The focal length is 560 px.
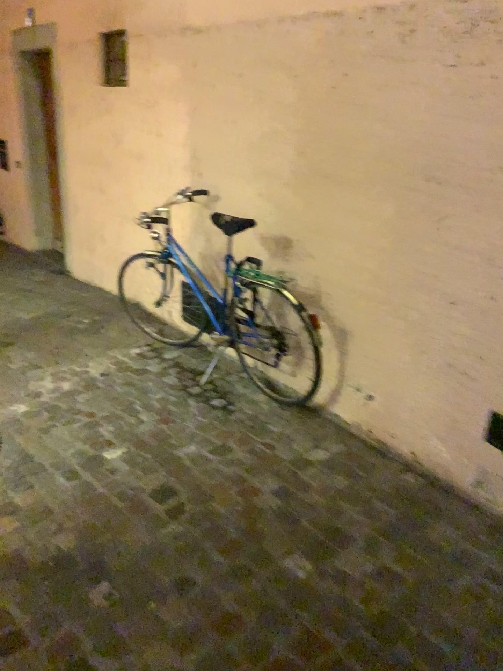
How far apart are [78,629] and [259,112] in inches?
94.9

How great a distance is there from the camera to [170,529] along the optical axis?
191 centimetres

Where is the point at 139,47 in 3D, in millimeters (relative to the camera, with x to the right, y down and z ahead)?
(-768, -1933, 3842)

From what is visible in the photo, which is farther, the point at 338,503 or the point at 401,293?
the point at 401,293

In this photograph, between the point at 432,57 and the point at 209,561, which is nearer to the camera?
the point at 209,561

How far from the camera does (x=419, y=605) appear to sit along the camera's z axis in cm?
161

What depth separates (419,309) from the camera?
220cm

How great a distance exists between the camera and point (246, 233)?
3.02m

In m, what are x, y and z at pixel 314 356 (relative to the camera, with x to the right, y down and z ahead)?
(0.32, 0.14, 2.81)

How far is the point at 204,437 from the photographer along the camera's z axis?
8.31 feet

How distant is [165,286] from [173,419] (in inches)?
54.1

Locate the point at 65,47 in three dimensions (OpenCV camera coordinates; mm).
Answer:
(-1494, -2268, 4508)

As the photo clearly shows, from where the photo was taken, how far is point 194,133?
3.41 meters

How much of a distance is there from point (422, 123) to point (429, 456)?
4.20 feet

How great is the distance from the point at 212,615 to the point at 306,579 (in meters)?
0.32

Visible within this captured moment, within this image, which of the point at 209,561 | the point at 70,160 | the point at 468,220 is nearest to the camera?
the point at 209,561

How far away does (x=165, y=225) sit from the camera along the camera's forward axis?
3.02m

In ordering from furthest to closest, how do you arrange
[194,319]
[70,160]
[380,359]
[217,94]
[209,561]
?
1. [70,160]
2. [194,319]
3. [217,94]
4. [380,359]
5. [209,561]

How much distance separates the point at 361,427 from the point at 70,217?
137 inches

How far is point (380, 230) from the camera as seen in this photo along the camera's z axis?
231cm

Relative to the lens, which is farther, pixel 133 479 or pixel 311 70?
pixel 311 70

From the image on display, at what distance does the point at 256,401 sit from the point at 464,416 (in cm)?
114

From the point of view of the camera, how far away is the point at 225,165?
3203 millimetres
